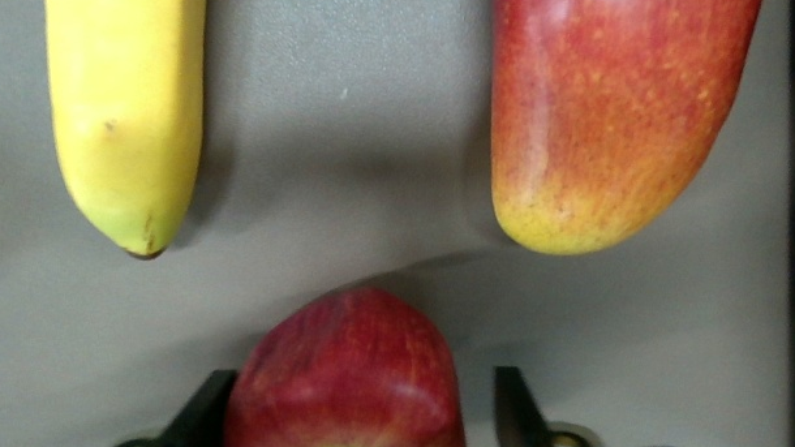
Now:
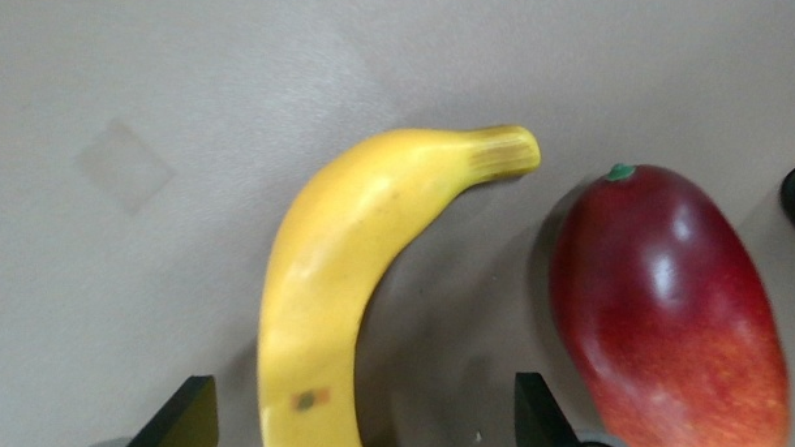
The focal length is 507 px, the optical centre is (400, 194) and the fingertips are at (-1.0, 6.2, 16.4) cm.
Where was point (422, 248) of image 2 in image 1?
out of view
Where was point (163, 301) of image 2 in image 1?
out of view
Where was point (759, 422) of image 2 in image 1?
[677, 110]
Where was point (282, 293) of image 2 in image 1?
out of view
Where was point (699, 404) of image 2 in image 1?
[623, 44]
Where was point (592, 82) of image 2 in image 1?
out of view
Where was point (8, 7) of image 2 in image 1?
out of view
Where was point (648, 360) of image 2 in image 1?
out of view
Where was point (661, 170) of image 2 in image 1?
out of view
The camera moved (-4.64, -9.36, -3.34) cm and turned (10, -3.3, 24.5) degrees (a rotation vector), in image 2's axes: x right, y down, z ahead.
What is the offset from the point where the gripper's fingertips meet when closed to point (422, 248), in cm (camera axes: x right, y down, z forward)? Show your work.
In image 1: out of view, so can't triangulate
Depth ~ 19.3 cm
Right of the camera = (x - centre x) * depth / focal length = (422 - 400) * 19.3 / 507 = 0.8 cm
Down from the camera = (y - centre y) * depth / focal length = (248 - 194) * 19.3 / 507 = 2.1 cm
Offset = (right, down, depth) - fingertips = (0.8, 2.1, 19.3) - (-1.0, 6.2, 16.4) = (1.8, -4.1, 2.9) cm
Between the fingers? no
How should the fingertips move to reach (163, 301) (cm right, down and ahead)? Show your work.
In image 1: out of view, so can't triangulate
Depth ~ 18.6 cm
Right of the camera = (x - centre x) * depth / focal length = (163 - 400) * 18.6 / 507 = -8.7 cm
Down from the camera = (y - centre y) * depth / focal length = (301 - 194) * 18.6 / 507 = 3.9 cm
Offset = (right, down, depth) - fingertips = (-8.7, 3.9, 18.6) - (-1.0, 6.2, 16.4) = (-7.7, -2.3, 2.2) cm
Between the fingers? no
